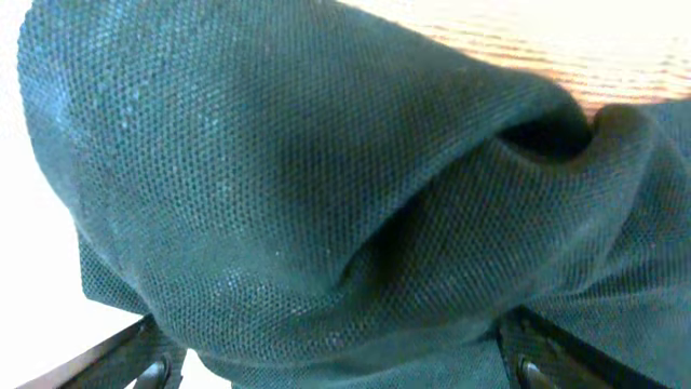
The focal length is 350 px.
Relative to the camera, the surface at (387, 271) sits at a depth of 6.8 centimeters.
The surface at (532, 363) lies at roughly 7.9 centimeters from the camera.
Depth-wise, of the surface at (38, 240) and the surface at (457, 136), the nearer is the surface at (457, 136).
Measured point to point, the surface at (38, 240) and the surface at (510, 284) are 11.0 centimeters apart.
